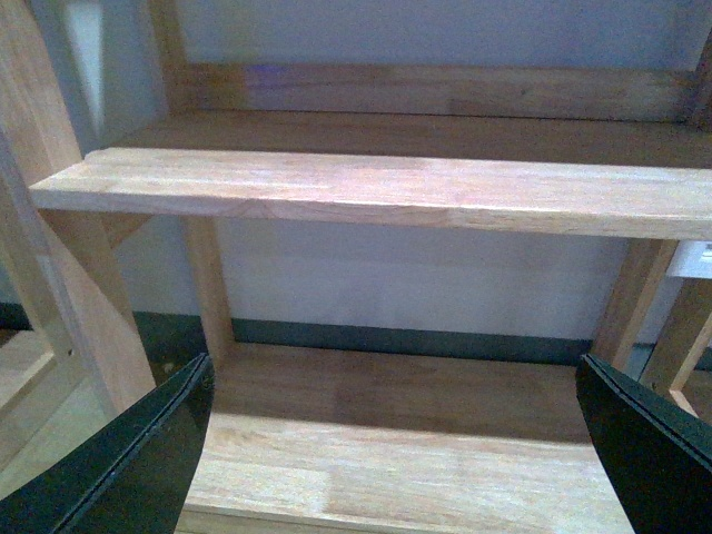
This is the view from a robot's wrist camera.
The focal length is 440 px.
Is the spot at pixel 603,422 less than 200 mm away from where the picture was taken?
Yes.

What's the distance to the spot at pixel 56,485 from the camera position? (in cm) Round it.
Around 6 cm.

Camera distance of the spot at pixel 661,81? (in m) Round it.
Around 0.47 m.

